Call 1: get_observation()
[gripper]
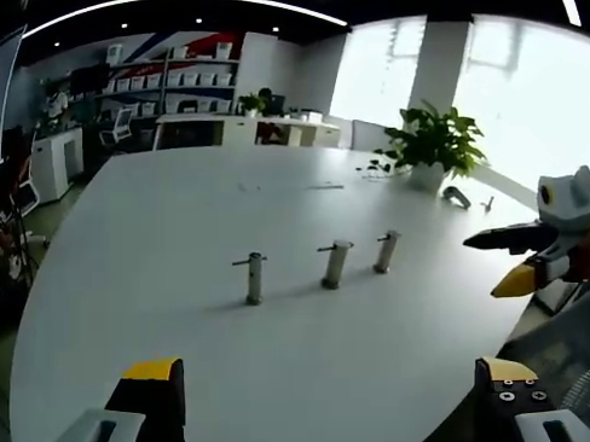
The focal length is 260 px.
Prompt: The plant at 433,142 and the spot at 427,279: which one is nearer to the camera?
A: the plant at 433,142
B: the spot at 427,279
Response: B: the spot at 427,279

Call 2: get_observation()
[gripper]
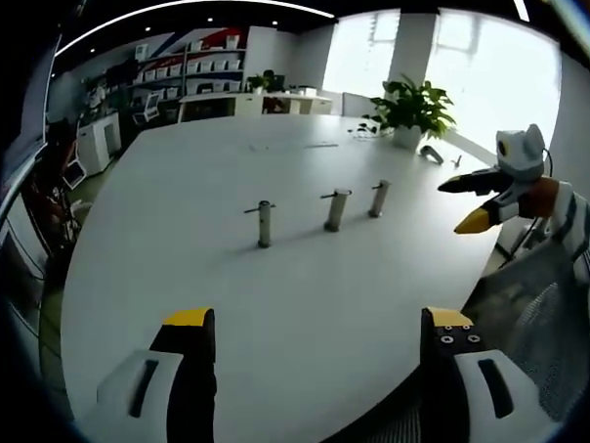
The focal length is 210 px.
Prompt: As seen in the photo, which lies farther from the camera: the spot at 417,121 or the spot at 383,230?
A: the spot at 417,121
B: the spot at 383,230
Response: A: the spot at 417,121

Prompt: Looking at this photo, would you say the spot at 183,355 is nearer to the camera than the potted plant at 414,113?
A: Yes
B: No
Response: A: Yes

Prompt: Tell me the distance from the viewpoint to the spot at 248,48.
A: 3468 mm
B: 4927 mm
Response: A: 3468 mm

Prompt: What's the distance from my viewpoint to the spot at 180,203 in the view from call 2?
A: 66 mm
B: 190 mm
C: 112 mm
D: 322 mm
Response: D: 322 mm

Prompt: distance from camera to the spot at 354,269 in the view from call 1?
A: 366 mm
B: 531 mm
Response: A: 366 mm

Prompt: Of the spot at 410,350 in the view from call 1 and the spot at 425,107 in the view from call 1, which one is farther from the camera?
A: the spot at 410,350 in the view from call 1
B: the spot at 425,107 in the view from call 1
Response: B: the spot at 425,107 in the view from call 1

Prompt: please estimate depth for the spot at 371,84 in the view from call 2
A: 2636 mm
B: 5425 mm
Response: A: 2636 mm

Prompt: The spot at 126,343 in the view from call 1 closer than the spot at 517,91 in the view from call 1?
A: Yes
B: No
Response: A: Yes

